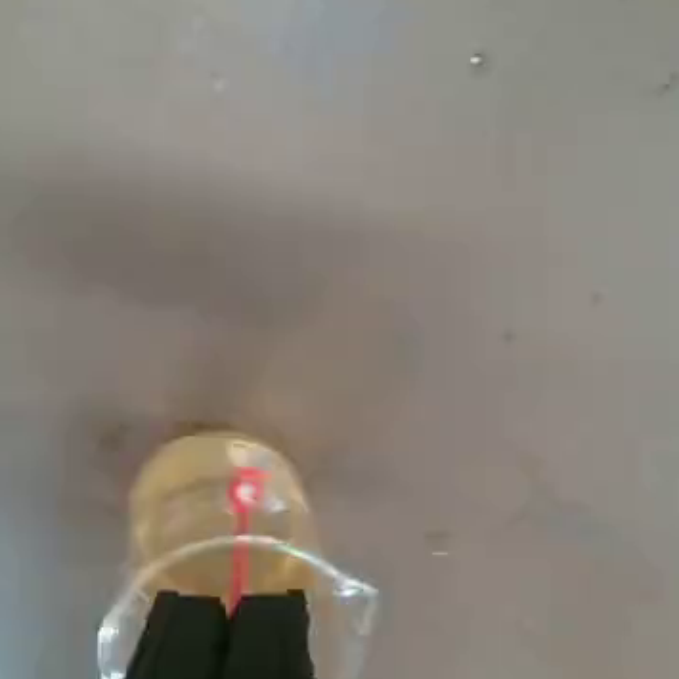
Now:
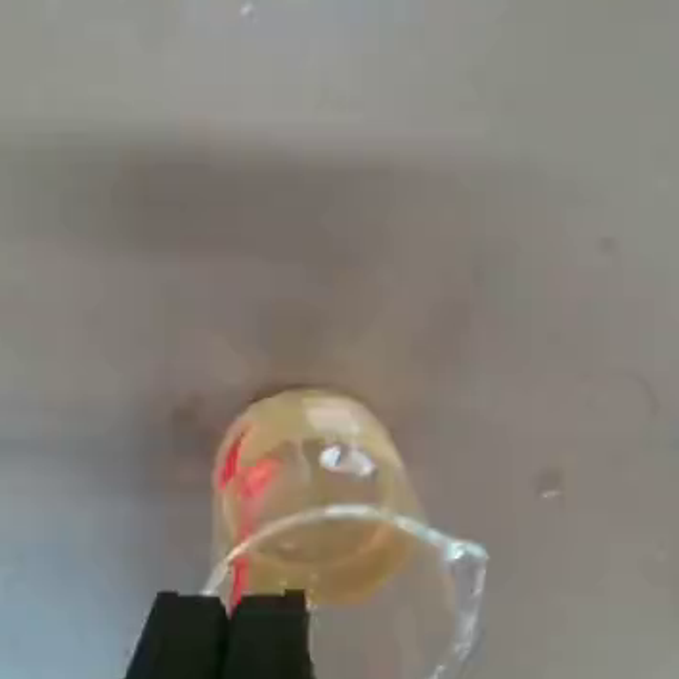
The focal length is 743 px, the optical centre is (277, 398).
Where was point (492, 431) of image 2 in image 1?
[393, 486]
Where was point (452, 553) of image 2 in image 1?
[345, 590]
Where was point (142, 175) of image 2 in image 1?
[98, 214]
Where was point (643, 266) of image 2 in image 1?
[538, 354]
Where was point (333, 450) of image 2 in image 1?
[249, 486]
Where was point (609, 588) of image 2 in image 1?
[485, 642]
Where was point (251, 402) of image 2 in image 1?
[173, 437]
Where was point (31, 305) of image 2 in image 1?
out of view
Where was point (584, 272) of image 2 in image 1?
[487, 352]
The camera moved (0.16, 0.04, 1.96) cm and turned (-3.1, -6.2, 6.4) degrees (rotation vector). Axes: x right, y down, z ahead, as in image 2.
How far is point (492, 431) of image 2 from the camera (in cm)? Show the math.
Match in image 1: (393, 486)
Lens distortion: small
With the camera's turn undone = (393, 486) rotated by (3.1, 6.2, -6.4) degrees = (483, 429)
Parallax in x = 483 - 492 = -9 px, too small to triangulate
Estimated depth ≈ 29.0 cm
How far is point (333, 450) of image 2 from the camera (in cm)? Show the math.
Match in image 1: (249, 486)
Lens distortion: small
With the camera's turn undone = (249, 486) rotated by (3.1, 6.2, -6.4) degrees = (337, 444)
Parallax in y = 444 - 450 = -6 px, too small to triangulate
Estimated depth ≈ 22.7 cm
